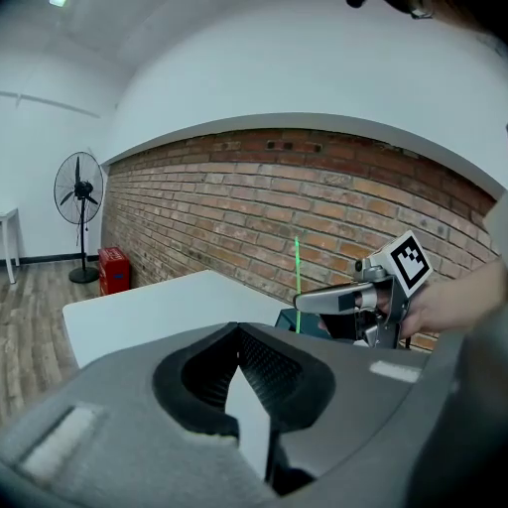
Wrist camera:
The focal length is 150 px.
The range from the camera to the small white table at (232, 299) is 52 cm.
